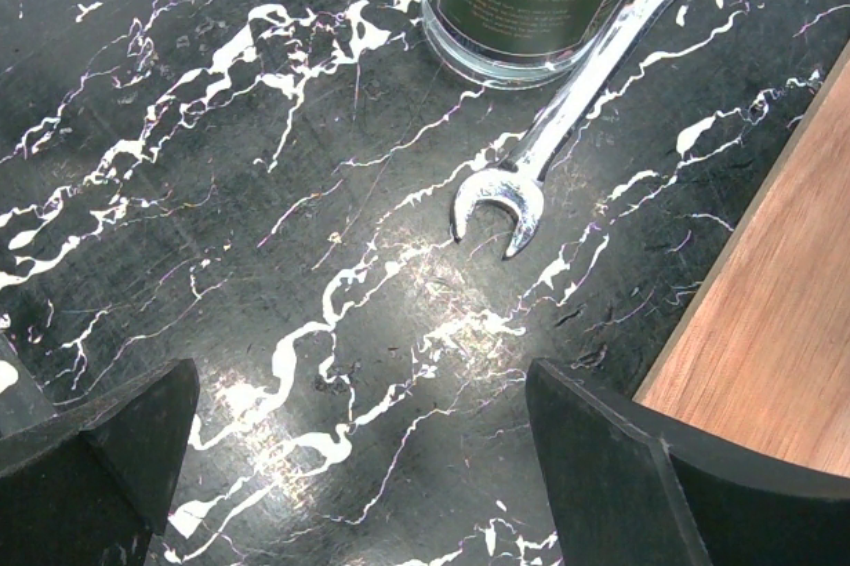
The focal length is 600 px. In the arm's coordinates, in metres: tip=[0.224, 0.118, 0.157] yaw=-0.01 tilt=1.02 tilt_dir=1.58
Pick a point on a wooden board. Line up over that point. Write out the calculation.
Wooden board: pixel (803, 366)
Where the gripper would land: (367, 375)
Gap right in the image ~ 0.201 m
Gap up in the image ~ 0.003 m
Image right, in the arm's axes = (cos(yaw), sin(yaw)) = (cos(-0.01), sin(-0.01)) = (1.000, -0.010)
Image up, in the arm's axes = (-sin(yaw), cos(yaw)) = (0.010, 1.000)
Move = gap right * image right + gap up * image up = 0.201 * (1.000, -0.010) + 0.003 * (0.010, 1.000) = (0.201, 0.001) m
Goal = tip + move = (0.224, 0.118) + (0.201, 0.001) = (0.425, 0.119) m
Length of the move = sqrt(0.201**2 + 0.001**2) = 0.201 m
Already lined up (within 0.02 m)? 0.201 >= 0.02, so no
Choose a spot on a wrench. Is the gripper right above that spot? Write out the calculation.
Wrench: pixel (507, 184)
Where the gripper would land: (367, 375)
Gap right in the image ~ 0.070 m
Gap up in the image ~ 0.095 m
Image right, in the arm's axes = (cos(yaw), sin(yaw)) = (cos(-0.01), sin(-0.01)) = (1.000, -0.010)
Image up, in the arm's axes = (-sin(yaw), cos(yaw)) = (0.010, 1.000)
Move = gap right * image right + gap up * image up = 0.070 * (1.000, -0.010) + 0.095 * (0.010, 1.000) = (0.071, 0.094) m
Goal = tip + move = (0.224, 0.118) + (0.071, 0.094) = (0.295, 0.212) m
Length of the move = sqrt(0.071**2 + 0.094**2) = 0.118 m
Lined up (within 0.02 m)? 0.118 >= 0.02, so no
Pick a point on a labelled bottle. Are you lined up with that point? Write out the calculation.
Labelled bottle: pixel (519, 10)
Where the gripper would land: (367, 375)
Gap right in the image ~ 0.062 m
Gap up in the image ~ 0.142 m
Image right, in the arm's axes = (cos(yaw), sin(yaw)) = (cos(-0.01), sin(-0.01)) = (1.000, -0.010)
Image up, in the arm's axes = (-sin(yaw), cos(yaw)) = (0.010, 1.000)
Move = gap right * image right + gap up * image up = 0.062 * (1.000, -0.010) + 0.142 * (0.010, 1.000) = (0.063, 0.141) m
Goal = tip + move = (0.224, 0.118) + (0.063, 0.141) = (0.287, 0.259) m
Length of the move = sqrt(0.063**2 + 0.141**2) = 0.154 m
Lined up (within 0.02 m)? 0.154 >= 0.02, so no
